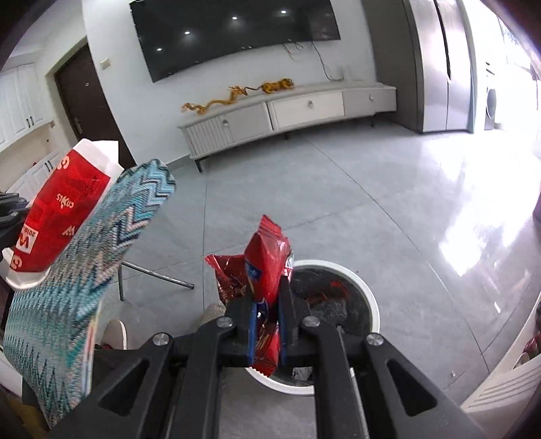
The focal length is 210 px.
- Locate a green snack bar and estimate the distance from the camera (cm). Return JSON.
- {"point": null, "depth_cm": null}
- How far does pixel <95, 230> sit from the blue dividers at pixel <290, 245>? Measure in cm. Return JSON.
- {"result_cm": null}
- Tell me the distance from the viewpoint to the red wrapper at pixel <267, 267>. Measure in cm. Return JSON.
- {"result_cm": 9.7}
